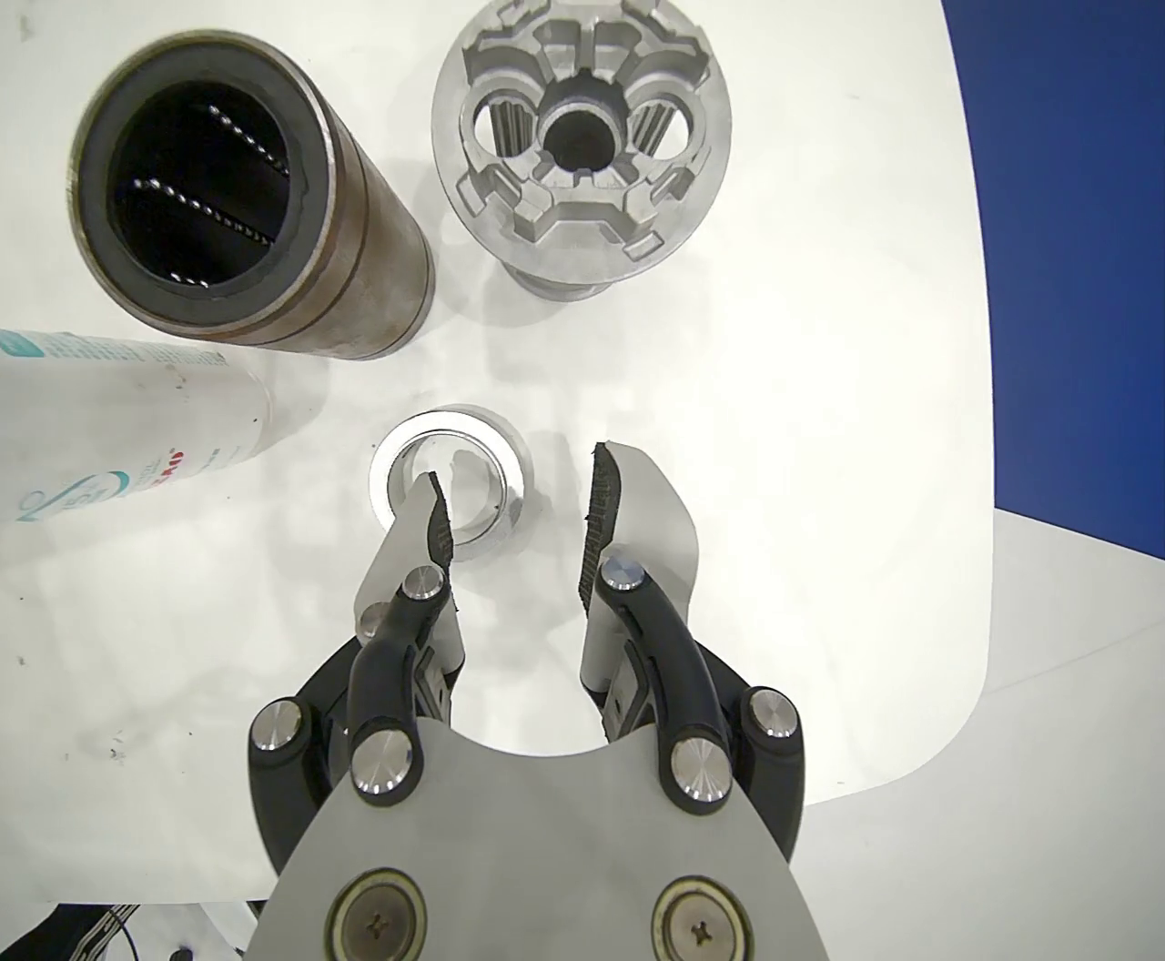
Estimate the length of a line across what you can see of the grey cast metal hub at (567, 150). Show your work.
True size ≈ 5.8 cm
Endpoints: (434, 150), (728, 150)
Apparent size = 728 - 434 = 294 px
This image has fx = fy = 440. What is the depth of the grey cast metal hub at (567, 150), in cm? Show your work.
Depth = focal length * true size / apparent size = 440 * 5.8 / 294 = 8.7 cm
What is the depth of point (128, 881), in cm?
17.8
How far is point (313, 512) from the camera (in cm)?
15.0
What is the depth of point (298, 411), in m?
0.144
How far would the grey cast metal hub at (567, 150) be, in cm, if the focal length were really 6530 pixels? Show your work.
Depth = focal length * true size / apparent size = 6530 * 5.8 / 294 = 128.8 cm
